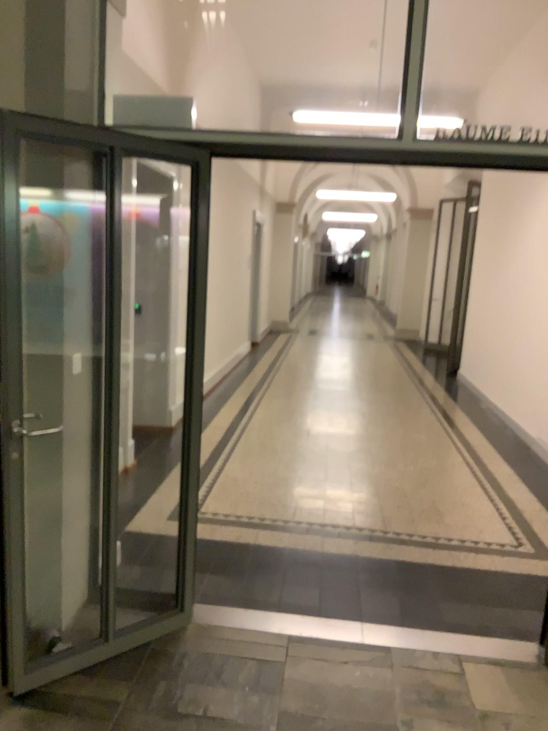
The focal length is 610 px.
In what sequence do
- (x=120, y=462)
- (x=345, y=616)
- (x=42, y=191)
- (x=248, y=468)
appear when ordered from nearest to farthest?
(x=42, y=191) < (x=120, y=462) < (x=345, y=616) < (x=248, y=468)

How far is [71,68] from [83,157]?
1.23 ft

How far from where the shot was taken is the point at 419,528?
3.95 meters

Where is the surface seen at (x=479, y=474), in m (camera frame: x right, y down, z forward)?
(1.65, 0.93, 4.90)

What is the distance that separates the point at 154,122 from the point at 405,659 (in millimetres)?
2552

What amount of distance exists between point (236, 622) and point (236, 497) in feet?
4.86

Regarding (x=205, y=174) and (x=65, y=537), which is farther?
(x=65, y=537)

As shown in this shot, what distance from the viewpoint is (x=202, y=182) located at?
8.13ft

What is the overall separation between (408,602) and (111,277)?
2.14 meters

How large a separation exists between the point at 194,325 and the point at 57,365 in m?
0.58

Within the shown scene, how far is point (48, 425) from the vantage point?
2492mm

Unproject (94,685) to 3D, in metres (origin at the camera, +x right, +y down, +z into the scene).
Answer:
(-0.70, 1.28, 2.39)

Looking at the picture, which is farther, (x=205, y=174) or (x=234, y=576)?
(x=234, y=576)

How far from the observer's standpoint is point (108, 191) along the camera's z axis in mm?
2277

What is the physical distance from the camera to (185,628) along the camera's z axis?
109 inches

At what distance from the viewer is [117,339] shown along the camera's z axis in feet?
7.69

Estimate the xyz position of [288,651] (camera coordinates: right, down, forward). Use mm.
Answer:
(67, 1270, 2654)

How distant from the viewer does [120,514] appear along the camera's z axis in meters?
3.32

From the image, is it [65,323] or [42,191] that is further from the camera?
[65,323]

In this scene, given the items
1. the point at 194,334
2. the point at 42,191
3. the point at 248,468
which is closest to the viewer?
the point at 42,191

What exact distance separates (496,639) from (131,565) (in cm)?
182

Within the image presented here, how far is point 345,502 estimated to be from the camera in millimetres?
4297

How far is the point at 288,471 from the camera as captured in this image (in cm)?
478
